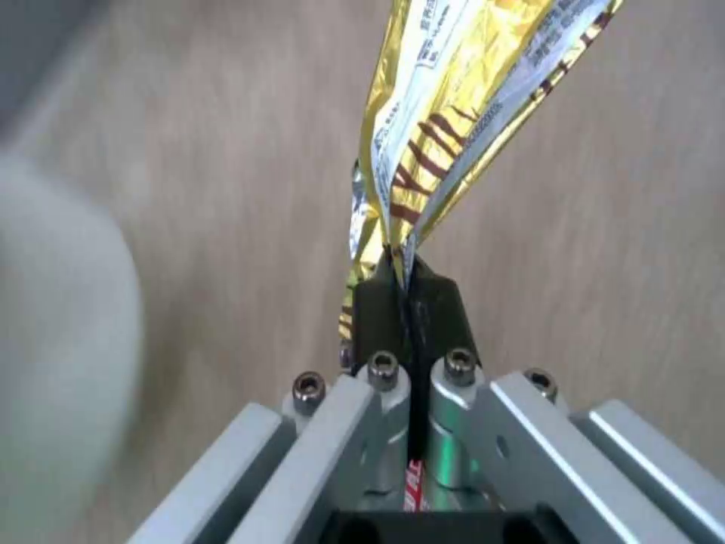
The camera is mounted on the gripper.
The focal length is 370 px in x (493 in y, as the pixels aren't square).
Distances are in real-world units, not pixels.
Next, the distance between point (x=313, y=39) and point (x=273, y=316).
Between point (x=313, y=39) and point (x=273, y=316), the distance is 36 cm.
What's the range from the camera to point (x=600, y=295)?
The distance between the camera and point (x=600, y=295) comes out to 37 cm.
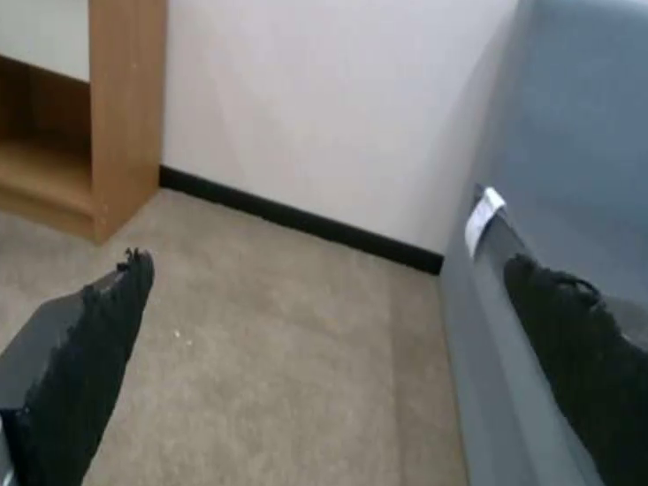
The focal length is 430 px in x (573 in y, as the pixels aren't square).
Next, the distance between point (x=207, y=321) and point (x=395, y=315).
Between point (x=207, y=321) and point (x=395, y=315), the distance is 45 cm.
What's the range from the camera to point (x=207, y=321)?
The distance between the camera and point (x=207, y=321) comes out to 86 cm.
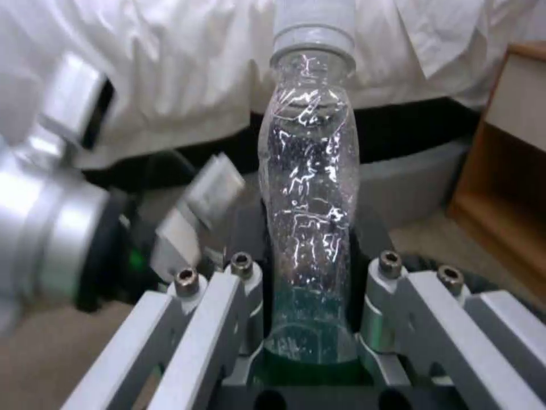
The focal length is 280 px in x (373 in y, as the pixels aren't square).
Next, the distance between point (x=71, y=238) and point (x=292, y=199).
Between point (x=71, y=238) and point (x=292, y=199), the distance is 15 cm.
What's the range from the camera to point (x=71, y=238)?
The distance between the camera and point (x=71, y=238) comes out to 17 cm.
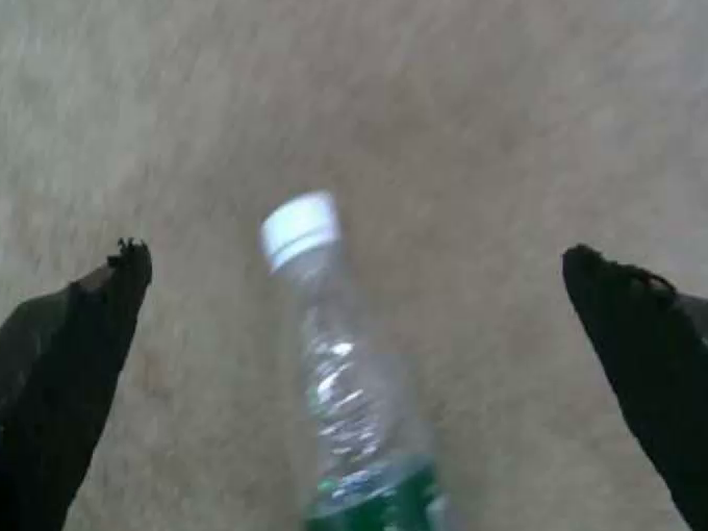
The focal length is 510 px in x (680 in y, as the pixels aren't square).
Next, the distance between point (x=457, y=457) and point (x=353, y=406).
Between point (x=457, y=457) and point (x=353, y=406), the distance is 5 cm.
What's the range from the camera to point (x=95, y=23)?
The distance between the camera and point (x=95, y=23) comes out to 24 cm.
